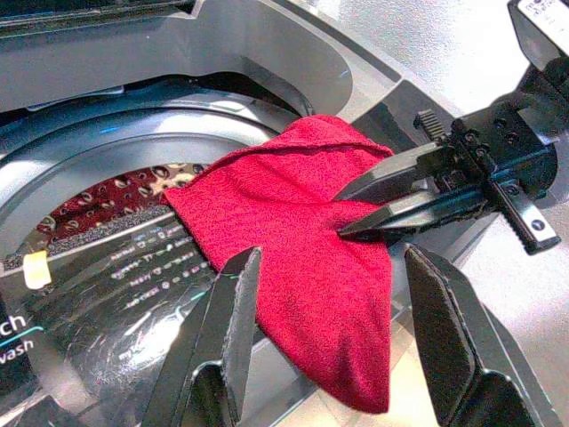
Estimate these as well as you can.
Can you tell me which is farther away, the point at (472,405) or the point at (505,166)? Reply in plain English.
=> The point at (505,166) is the more distant one.
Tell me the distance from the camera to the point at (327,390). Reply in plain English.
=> That's 0.165 meters.
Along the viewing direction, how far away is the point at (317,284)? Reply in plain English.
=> Maybe 0.174 meters.
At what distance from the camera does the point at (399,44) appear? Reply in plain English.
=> Close to 0.687 meters.
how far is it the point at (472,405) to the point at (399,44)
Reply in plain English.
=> Roughly 0.734 meters in a straight line.
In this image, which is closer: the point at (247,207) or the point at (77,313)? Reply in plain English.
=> Pretty sure it's the point at (77,313).
